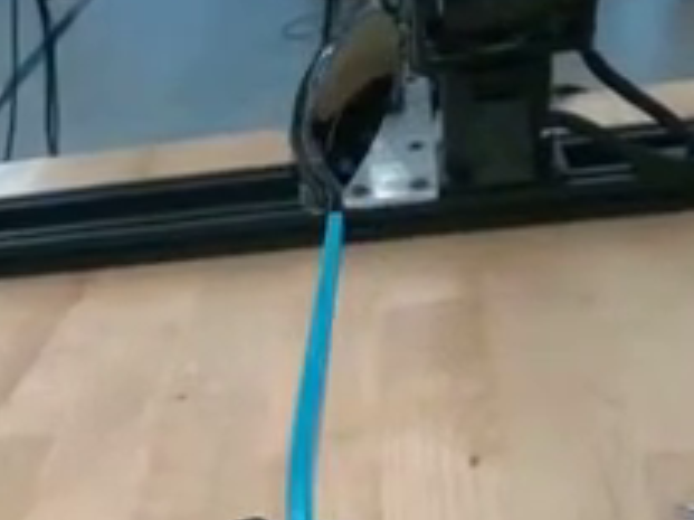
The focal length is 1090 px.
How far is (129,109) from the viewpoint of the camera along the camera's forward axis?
3.246 metres

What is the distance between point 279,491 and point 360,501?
0.106ft

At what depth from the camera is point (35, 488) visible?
1.400 ft

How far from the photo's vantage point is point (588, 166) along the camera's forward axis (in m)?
0.600

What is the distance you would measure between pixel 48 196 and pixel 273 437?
29.0cm

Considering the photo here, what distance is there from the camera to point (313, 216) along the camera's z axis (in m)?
0.581

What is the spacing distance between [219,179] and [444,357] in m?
0.216

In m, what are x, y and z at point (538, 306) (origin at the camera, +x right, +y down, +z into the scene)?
(0.084, 0.023, 0.506)

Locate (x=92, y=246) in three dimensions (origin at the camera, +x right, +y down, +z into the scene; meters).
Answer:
(-0.142, -0.007, 0.597)

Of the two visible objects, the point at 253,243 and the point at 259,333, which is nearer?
the point at 259,333

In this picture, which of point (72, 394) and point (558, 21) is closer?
point (72, 394)

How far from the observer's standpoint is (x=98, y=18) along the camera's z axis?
4.142m

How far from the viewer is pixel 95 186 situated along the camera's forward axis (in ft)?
2.170

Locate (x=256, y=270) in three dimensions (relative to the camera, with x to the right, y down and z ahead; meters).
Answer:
(-0.049, 0.006, 0.575)

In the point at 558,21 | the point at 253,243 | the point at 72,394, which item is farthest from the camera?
the point at 253,243

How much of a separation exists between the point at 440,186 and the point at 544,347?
0.445 feet

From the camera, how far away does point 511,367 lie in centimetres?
46.7

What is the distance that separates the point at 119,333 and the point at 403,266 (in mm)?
147

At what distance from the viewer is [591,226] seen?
0.570m

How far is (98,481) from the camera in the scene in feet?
1.401

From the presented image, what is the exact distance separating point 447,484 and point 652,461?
0.073 m

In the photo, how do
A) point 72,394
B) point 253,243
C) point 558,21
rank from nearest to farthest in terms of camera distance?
point 72,394 → point 558,21 → point 253,243
